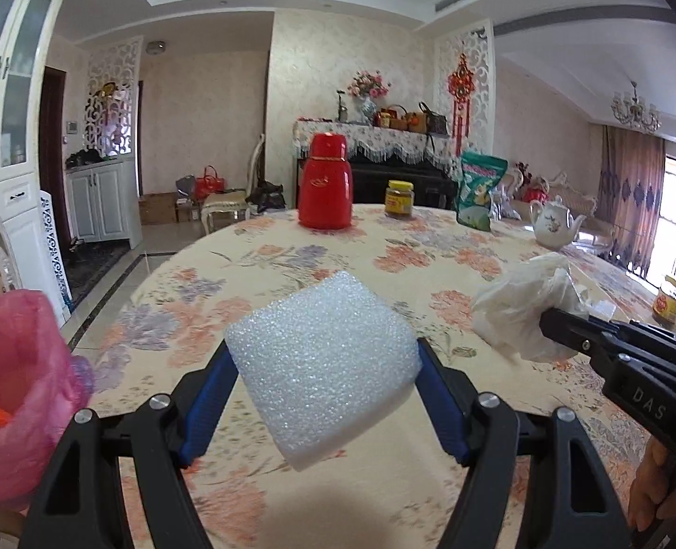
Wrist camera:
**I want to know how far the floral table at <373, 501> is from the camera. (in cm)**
I'd estimate 14.2 cm.

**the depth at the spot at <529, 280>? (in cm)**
Maybe 15.1 cm.

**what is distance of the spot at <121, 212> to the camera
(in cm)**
233.8 cm, roughly.

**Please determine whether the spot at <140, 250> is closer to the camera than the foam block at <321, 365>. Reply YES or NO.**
NO

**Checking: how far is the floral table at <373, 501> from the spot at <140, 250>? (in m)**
Roughly 3.169 m.

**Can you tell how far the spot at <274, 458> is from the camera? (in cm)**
I'd estimate 16.8 cm.

